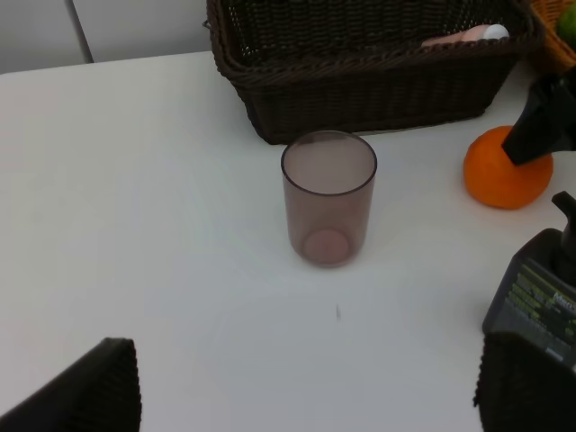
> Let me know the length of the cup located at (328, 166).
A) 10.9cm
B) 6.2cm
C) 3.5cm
A) 10.9cm
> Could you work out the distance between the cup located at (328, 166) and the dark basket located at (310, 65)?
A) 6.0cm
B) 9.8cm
B) 9.8cm
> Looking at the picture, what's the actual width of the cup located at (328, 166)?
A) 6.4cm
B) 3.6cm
A) 6.4cm
